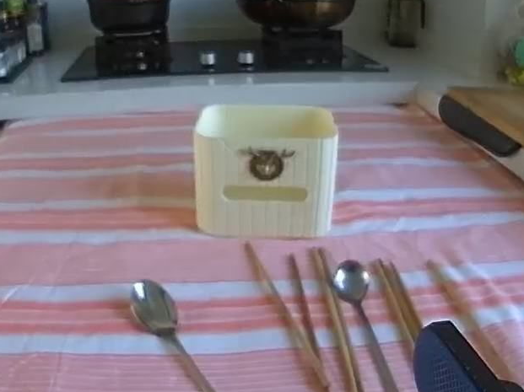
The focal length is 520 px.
<question>The cream ribbed utensil box at (265, 163) is where the steel spoon at (153, 304) has to end up. Which way does it move, left or right?
[A] left
[B] right</question>
<answer>[B] right</answer>
<question>is a 100 millimetres opening between the fingers too small for the cream ribbed utensil box at (265, 163)?
[A] No
[B] Yes</question>
<answer>[B] Yes</answer>
<question>Ignoring left and right, is the steel spoon at (153, 304) up or down from the cream ribbed utensil box at (265, 163) in the picture?
[A] up
[B] down</question>
<answer>[B] down</answer>
